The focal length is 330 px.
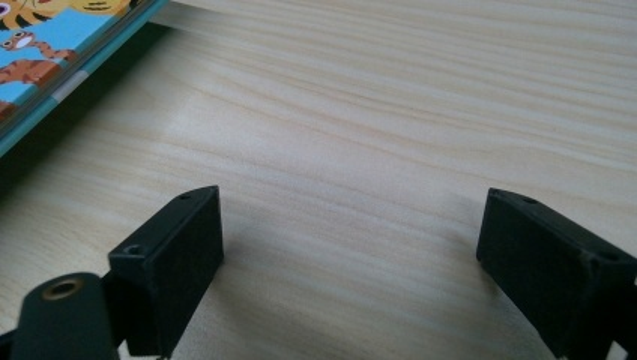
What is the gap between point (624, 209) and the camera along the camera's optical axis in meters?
0.108

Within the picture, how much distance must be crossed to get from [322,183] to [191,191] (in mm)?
47

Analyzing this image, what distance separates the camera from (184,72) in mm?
141

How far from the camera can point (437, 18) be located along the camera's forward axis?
6.21 inches

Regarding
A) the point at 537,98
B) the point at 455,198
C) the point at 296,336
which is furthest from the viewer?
the point at 537,98

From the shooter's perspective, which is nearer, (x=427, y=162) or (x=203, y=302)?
(x=203, y=302)

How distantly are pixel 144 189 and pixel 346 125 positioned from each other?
76 millimetres

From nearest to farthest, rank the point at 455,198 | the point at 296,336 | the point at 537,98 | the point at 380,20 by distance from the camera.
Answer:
the point at 296,336, the point at 455,198, the point at 537,98, the point at 380,20

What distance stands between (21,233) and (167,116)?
6.1cm

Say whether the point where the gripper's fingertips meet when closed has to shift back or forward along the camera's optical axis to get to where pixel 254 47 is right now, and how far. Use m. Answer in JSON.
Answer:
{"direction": "forward", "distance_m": 0.036}

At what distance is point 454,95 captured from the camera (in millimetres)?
134

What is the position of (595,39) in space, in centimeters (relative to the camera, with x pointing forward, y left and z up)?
(14.9, -12.8, 6.5)

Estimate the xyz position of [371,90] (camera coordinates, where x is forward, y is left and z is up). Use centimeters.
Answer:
(13.5, -2.2, 3.7)

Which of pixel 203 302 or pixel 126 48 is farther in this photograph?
pixel 126 48

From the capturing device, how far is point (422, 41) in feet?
0.492

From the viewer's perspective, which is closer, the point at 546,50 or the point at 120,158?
the point at 120,158

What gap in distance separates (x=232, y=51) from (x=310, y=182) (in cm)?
7.6

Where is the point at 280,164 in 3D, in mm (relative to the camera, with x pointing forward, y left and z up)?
(118, 14, 6)

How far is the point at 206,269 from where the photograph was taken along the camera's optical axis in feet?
0.252

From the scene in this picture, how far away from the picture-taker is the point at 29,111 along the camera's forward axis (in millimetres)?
97

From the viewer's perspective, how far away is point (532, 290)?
0.070 meters

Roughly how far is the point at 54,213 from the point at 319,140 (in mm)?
93

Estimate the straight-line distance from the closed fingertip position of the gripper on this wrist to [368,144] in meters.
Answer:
0.024

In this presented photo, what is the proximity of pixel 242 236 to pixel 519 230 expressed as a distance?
3.00 inches

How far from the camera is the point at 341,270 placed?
9.9cm

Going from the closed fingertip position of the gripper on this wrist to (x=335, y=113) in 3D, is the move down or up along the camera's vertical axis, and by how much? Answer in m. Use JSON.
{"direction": "up", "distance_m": 0.033}

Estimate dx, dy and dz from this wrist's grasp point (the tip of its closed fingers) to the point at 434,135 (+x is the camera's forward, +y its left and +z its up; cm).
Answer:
(1.1, -3.6, 2.3)
